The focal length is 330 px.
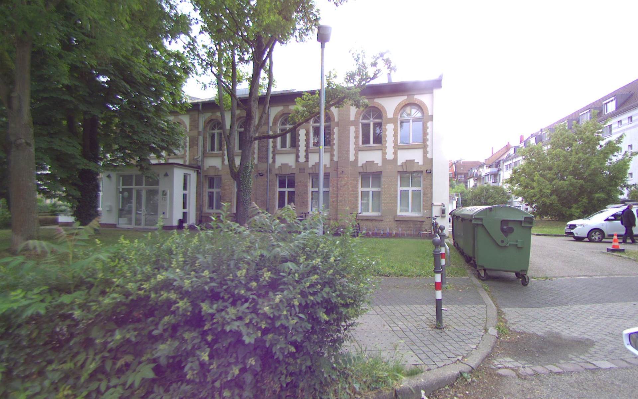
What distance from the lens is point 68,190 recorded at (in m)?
11.5

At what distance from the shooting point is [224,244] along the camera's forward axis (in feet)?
31.3

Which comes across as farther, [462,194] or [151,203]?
[462,194]

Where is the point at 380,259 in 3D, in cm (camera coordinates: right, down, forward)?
(141, 131, 774)

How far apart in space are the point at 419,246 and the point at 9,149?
10293mm

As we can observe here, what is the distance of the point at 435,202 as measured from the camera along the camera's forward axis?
54.4ft

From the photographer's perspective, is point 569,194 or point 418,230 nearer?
point 418,230

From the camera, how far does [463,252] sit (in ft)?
28.5

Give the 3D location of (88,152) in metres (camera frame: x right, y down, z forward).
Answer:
(-10.08, -2.07, 14.18)

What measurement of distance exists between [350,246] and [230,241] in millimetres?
3866

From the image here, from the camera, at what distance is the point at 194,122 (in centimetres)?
2106

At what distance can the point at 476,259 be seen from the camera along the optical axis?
21.2ft

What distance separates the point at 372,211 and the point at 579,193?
59.3ft

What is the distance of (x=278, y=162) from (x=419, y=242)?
1090 cm

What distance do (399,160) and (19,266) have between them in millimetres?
15250

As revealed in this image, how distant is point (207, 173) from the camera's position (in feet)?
69.2

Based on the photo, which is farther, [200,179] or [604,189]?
[604,189]

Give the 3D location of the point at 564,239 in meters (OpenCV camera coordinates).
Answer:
(10.98, 1.63, 14.77)

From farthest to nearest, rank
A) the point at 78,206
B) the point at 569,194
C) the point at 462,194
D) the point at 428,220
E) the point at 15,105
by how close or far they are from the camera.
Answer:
the point at 462,194 > the point at 569,194 > the point at 428,220 > the point at 78,206 > the point at 15,105

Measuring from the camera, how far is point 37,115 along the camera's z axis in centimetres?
1136

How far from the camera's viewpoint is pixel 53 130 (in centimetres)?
1199

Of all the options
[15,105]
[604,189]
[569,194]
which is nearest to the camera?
[15,105]

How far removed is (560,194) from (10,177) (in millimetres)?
32893
